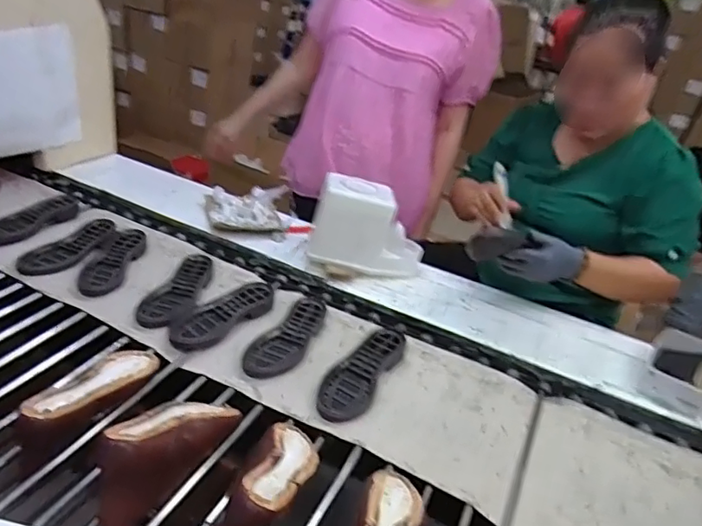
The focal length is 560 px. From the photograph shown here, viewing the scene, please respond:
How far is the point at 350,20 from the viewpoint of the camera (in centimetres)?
144.1

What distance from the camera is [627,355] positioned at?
3.613 ft

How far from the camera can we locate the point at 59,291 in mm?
1075

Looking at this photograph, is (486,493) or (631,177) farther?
(631,177)

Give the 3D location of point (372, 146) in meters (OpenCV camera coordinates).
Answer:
(0.043, -0.277, 1.439)

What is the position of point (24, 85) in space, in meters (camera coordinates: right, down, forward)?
(-0.830, -0.446, 1.393)

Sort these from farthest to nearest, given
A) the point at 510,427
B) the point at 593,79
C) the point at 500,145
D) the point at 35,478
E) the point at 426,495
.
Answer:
the point at 500,145
the point at 593,79
the point at 510,427
the point at 426,495
the point at 35,478

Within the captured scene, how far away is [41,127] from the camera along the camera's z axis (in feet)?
4.94

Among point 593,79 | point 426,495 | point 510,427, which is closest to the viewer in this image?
point 426,495

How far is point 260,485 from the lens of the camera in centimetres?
61.8

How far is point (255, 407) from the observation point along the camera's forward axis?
2.866 ft

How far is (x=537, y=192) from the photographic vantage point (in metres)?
1.43

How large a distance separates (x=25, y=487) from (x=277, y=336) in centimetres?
49.5

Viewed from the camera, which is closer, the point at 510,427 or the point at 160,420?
the point at 160,420

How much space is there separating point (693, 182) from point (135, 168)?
1.39 metres

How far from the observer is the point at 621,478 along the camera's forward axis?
89.3 cm

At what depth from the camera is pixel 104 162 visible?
1.70 metres

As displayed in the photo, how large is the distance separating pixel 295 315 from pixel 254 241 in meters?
0.33

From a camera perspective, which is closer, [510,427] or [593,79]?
[510,427]

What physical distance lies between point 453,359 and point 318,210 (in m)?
0.45

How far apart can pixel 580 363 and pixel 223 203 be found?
0.92 metres

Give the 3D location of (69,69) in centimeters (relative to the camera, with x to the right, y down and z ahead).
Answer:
(-76.7, -51.7, 151.0)

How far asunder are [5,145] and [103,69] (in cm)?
36.5
